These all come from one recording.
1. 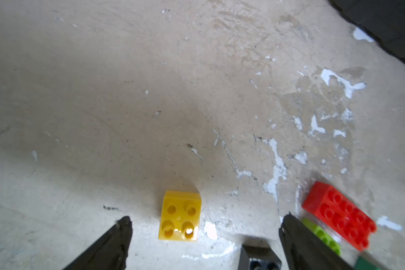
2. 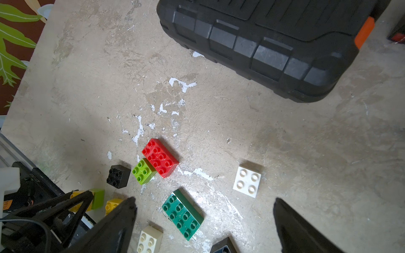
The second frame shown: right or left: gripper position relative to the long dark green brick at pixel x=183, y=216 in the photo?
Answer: right
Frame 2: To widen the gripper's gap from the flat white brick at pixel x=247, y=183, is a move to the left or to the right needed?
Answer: left
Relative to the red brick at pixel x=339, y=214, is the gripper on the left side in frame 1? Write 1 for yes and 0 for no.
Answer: 1
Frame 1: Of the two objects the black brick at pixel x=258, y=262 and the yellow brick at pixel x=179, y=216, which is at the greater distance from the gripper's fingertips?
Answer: the black brick
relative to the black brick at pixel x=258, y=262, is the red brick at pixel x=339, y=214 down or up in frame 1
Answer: up
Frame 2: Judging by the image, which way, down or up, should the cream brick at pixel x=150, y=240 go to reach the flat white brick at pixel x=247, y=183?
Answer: up
